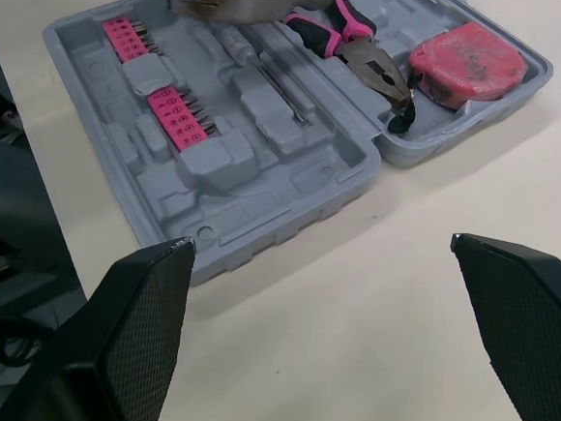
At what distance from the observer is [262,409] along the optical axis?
14.6 cm

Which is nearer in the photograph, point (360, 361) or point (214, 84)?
point (360, 361)

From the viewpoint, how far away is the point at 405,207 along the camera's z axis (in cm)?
19.1

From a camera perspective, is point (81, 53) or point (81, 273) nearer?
point (81, 273)

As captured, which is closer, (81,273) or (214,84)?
(81,273)

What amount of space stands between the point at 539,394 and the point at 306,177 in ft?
0.473

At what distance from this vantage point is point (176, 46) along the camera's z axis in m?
0.247

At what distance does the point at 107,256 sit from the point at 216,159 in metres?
0.069

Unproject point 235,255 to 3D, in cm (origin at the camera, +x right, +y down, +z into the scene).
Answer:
(-2.0, 2.0, 16.7)

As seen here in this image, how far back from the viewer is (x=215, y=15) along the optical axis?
0.539 feet

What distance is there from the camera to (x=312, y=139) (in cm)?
20.1

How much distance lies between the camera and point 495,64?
8.55 inches

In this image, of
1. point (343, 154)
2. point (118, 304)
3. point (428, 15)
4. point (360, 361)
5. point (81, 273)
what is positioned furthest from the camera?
point (428, 15)

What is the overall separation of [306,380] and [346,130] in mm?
122

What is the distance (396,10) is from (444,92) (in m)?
0.087

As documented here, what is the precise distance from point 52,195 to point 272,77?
0.136m

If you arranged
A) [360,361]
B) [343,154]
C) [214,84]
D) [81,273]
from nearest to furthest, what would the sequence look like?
[360,361], [81,273], [343,154], [214,84]

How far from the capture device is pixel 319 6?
0.606 ft

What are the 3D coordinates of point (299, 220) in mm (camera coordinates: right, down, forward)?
(9, 4, 174)

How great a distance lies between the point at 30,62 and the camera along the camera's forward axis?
251 mm

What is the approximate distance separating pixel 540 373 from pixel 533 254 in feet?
0.074

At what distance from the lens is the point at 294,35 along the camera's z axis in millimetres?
242

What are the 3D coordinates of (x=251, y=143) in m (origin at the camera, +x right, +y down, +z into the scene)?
(-0.015, -0.036, 0.203)
